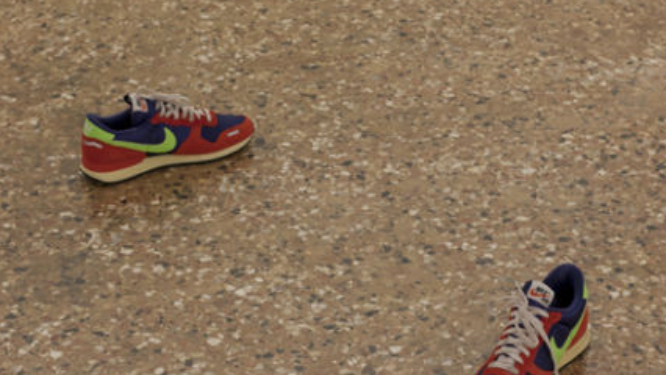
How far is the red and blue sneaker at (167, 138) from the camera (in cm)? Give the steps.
Edge pixels: (80, 160), (253, 120)
True size across the view: about 40.1 cm
Size in pixels = sqrt((253 - 80)^2 + (160 - 120)^2) = 178 px
Focal length: about 1050 px
Distance from the camera = focal length * true size / size in pixels = 1050 * 40.1 / 178 = 236.5 cm
